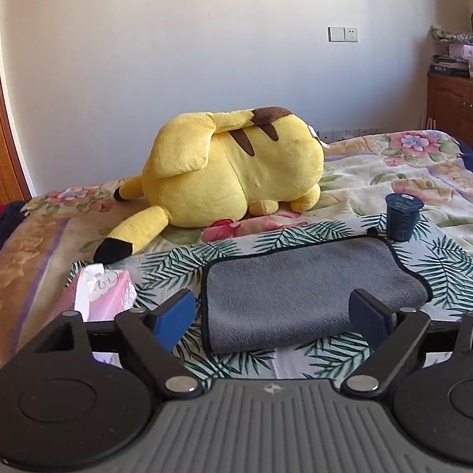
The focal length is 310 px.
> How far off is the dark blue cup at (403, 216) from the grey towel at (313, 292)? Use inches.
8.0 in
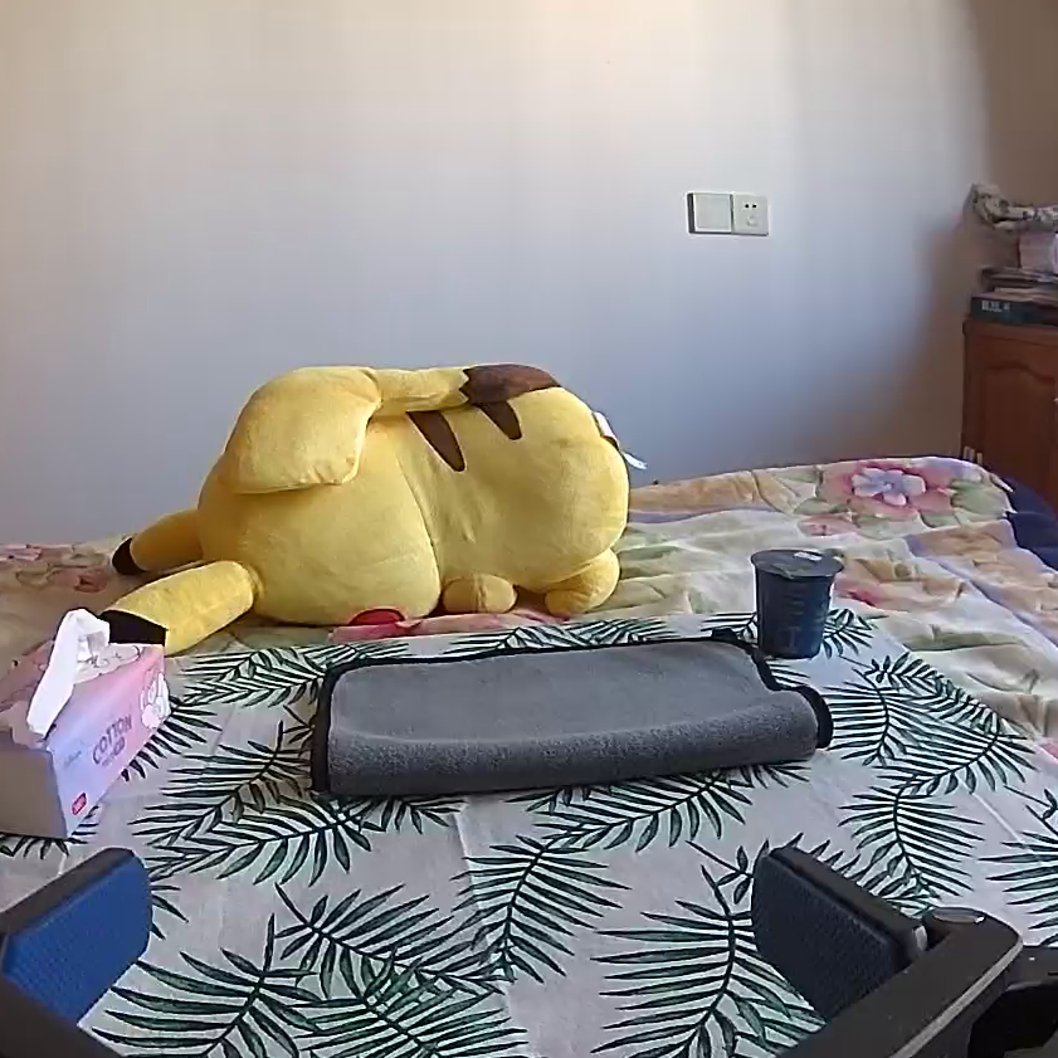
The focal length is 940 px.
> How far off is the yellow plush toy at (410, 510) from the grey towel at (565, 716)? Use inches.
12.2 in
